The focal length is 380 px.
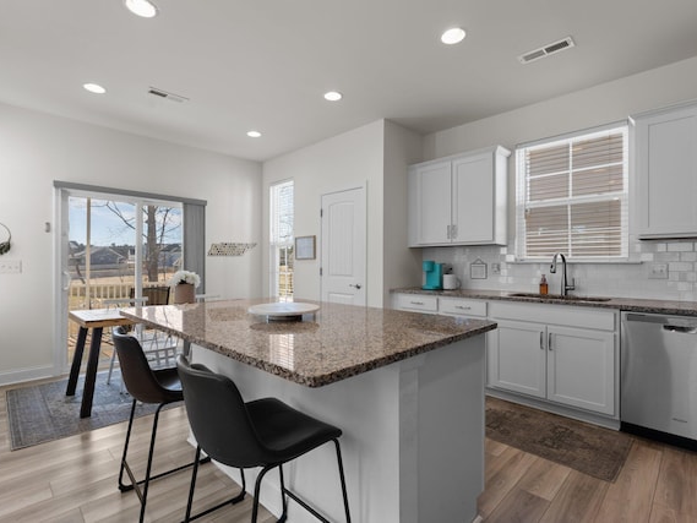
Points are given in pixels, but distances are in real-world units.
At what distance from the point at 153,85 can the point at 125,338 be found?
255 cm

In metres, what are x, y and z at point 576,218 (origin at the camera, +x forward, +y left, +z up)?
(3.42, -2.06, 0.39)

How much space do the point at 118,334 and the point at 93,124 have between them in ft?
11.7

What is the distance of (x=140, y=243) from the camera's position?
4.61 metres

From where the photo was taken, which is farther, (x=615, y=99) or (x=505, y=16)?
(x=615, y=99)

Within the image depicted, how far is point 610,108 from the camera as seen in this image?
3180 millimetres

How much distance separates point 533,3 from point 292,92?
197 cm

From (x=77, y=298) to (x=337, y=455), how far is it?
160 inches

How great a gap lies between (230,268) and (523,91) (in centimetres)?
417

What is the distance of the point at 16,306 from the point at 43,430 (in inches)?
68.5

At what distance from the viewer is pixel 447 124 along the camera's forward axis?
413 cm

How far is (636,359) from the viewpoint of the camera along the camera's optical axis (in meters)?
2.59

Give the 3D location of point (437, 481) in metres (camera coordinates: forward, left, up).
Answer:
(1.46, -0.35, -0.86)

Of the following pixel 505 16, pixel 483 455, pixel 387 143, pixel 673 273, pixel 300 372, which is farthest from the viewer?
pixel 387 143

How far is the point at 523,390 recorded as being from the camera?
3134 mm

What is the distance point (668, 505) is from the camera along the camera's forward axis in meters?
1.87

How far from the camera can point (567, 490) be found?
1997 millimetres

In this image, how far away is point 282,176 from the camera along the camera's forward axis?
5.34 m

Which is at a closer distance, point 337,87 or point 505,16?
point 505,16

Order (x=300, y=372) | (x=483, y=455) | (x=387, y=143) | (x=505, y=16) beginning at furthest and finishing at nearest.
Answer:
1. (x=387, y=143)
2. (x=505, y=16)
3. (x=483, y=455)
4. (x=300, y=372)

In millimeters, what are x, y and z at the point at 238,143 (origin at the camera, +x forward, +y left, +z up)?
(4835, 1426, 1520)

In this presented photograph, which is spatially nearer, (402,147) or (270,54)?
(270,54)

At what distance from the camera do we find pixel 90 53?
2.70m
